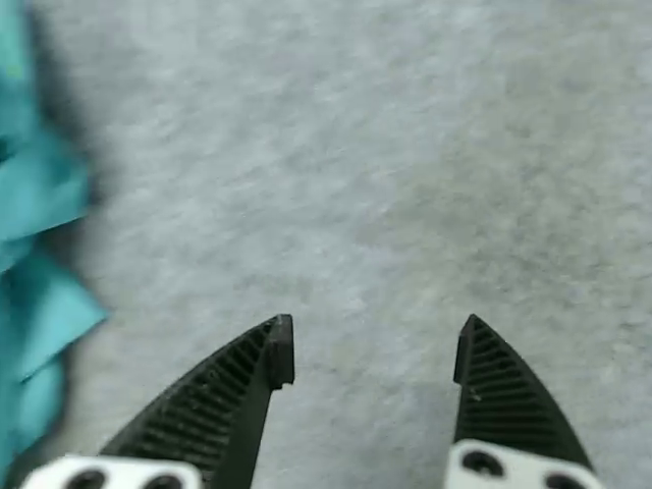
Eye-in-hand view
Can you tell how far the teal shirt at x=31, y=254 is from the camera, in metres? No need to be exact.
around 0.20 metres
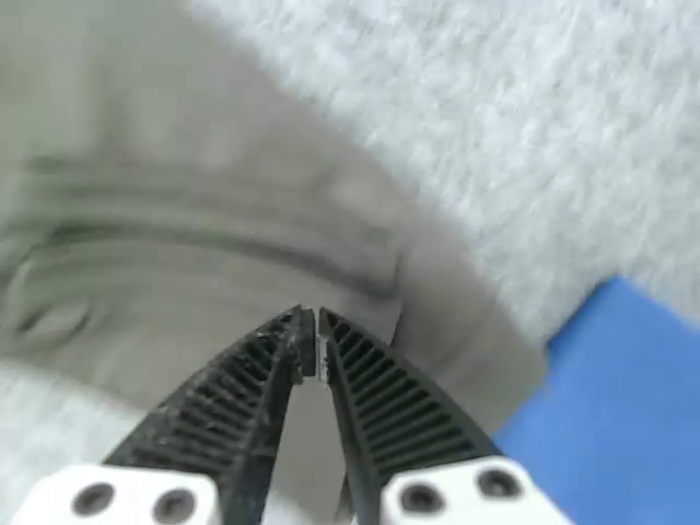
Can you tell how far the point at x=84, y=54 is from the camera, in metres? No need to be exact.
around 0.13 metres
